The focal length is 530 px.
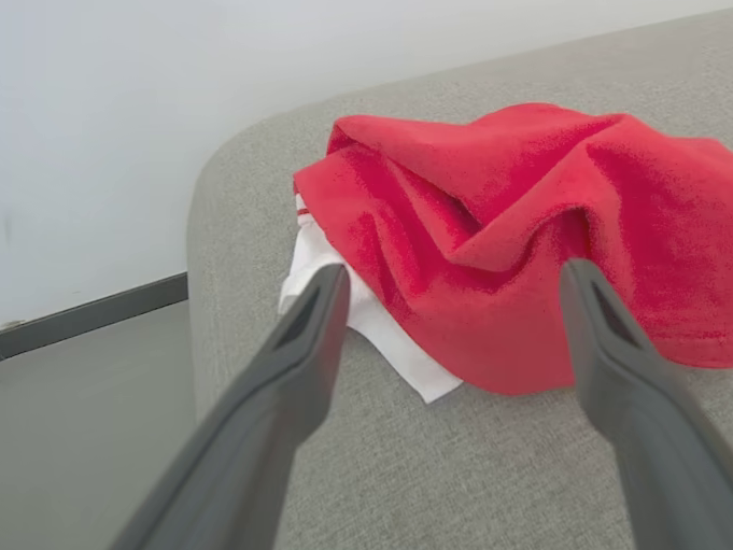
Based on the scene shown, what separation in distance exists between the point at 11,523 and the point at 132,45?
1.607 ft

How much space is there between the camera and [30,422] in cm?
61.2

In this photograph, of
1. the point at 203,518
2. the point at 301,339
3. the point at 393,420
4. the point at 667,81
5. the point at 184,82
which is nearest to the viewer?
the point at 203,518

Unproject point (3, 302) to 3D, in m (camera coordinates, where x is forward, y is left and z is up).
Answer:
(0.770, 0.491, -0.037)

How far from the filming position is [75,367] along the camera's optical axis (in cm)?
65.6

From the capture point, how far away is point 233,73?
62.5cm

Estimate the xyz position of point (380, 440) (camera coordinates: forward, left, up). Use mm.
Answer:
(183, -5, -56)

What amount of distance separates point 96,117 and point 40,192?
0.125 meters

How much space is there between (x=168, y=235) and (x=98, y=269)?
11.0 centimetres

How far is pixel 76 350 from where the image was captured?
67.1 cm

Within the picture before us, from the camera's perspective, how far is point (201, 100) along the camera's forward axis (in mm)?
640

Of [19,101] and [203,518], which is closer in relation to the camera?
[203,518]

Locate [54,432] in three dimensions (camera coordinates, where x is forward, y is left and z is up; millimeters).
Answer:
(601, 329, -166)

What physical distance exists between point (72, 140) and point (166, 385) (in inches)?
11.80

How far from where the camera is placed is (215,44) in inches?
23.48

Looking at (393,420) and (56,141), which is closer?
(393,420)

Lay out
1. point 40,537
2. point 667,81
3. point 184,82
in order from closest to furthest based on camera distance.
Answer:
point 667,81
point 40,537
point 184,82

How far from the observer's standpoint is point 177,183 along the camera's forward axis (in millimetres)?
712

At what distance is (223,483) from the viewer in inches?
2.64

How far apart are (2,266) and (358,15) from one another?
558mm

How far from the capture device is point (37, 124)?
2.010 feet

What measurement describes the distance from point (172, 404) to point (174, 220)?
0.863 ft
